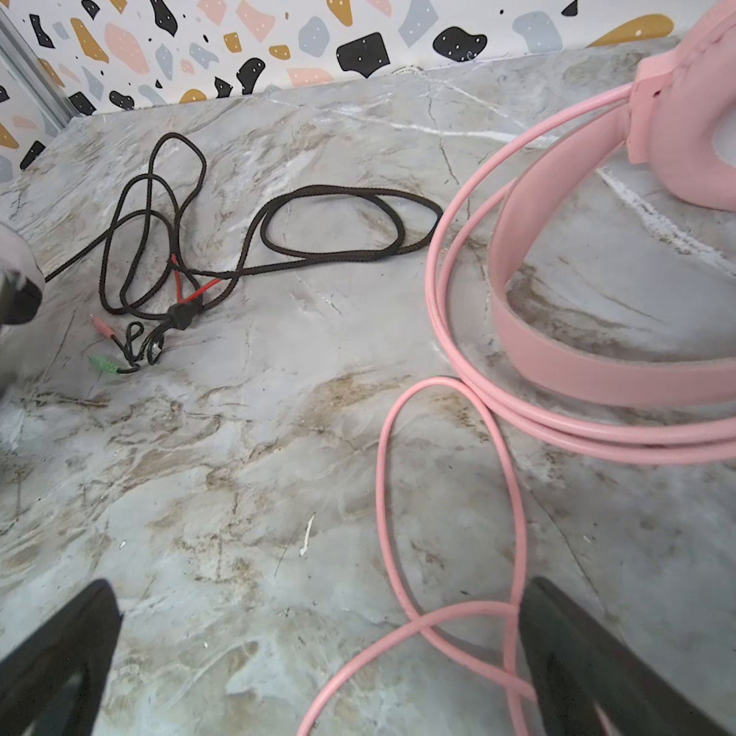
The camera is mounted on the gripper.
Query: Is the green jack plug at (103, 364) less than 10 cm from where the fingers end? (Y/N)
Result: N
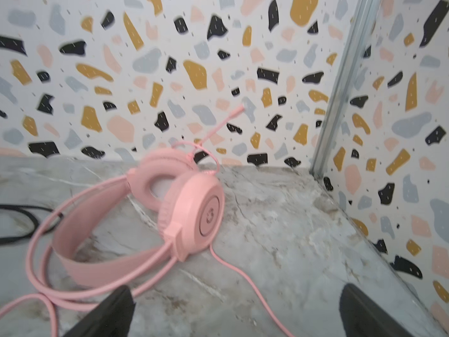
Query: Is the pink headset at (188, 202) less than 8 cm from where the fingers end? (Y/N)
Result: N
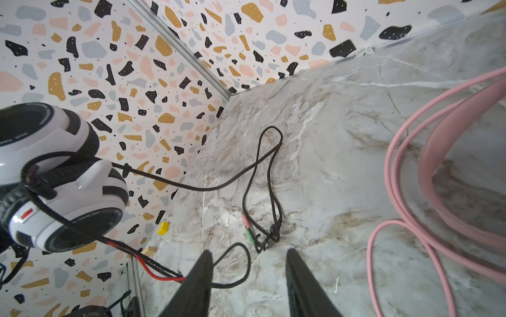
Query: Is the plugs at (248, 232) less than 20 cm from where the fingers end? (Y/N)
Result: N
